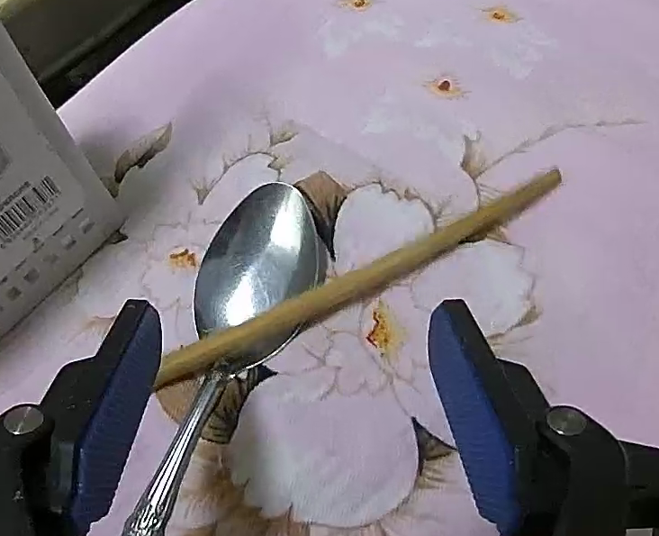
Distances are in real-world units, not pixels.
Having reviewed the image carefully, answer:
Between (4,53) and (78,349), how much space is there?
0.323 feet

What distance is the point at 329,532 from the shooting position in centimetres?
12.8

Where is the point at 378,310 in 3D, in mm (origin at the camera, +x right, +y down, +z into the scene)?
(14, 12, 158)

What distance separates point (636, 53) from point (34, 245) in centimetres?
23.7

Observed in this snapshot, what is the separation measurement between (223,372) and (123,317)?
0.173 ft

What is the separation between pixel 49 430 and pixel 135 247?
0.124 meters

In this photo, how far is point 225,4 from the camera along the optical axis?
263 millimetres

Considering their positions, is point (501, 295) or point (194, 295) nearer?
point (501, 295)

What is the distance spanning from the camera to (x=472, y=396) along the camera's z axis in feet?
0.313

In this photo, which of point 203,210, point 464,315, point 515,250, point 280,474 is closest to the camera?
point 464,315

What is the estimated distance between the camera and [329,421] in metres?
0.144

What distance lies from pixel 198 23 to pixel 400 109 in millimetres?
130

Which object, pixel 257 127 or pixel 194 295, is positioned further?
pixel 257 127

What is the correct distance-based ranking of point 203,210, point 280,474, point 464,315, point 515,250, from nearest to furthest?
point 464,315, point 280,474, point 515,250, point 203,210

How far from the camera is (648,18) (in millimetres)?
188

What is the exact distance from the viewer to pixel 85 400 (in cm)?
8.5

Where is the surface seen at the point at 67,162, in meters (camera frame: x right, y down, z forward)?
(-0.088, -0.033, 0.169)

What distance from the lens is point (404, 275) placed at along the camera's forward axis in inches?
6.40

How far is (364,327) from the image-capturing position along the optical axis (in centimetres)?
15.7

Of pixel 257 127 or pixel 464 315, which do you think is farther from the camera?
pixel 257 127

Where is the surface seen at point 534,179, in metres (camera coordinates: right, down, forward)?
(0.066, -0.026, 0.169)

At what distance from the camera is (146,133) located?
0.742 ft

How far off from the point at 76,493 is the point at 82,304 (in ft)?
0.412
